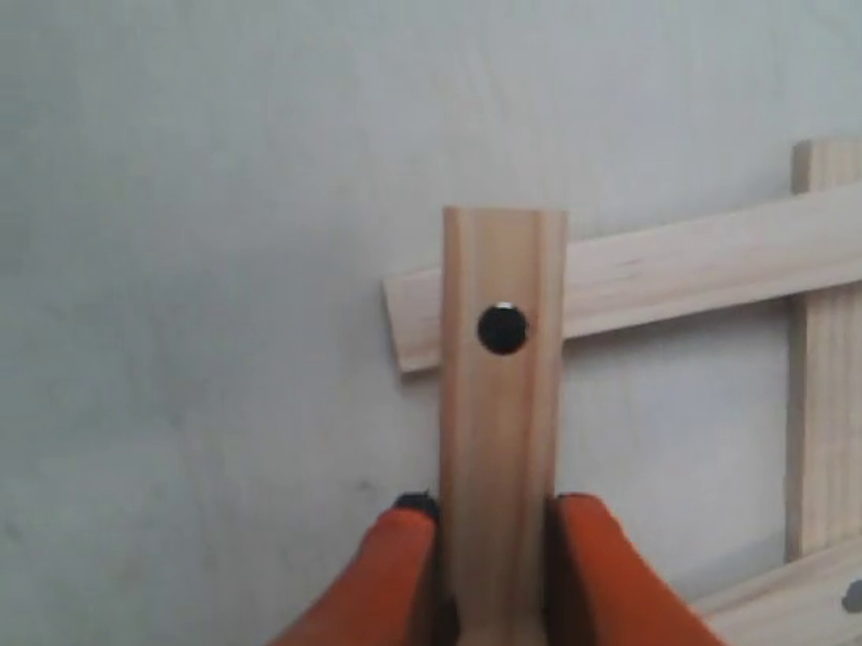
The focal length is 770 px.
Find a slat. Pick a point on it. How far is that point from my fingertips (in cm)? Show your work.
Where the fingertips would meet: at (498, 552), depth ≈ 12.0 cm
Slat: at (501, 252), depth ≈ 10.3 cm
Forward = object depth - fingertip depth = 10.3 - 12.0 = -1.7 cm
Right of the fingertips ≈ 0.1 cm
Down from the fingertips ≈ -4.4 cm
Straight-line distance = √(forward² + right² + down²) = √((-1.7)² + 0.1² + (-4.4)²) = 4.7 cm
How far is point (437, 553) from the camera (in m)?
0.102
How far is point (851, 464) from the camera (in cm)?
16.2
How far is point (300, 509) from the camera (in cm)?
14.5
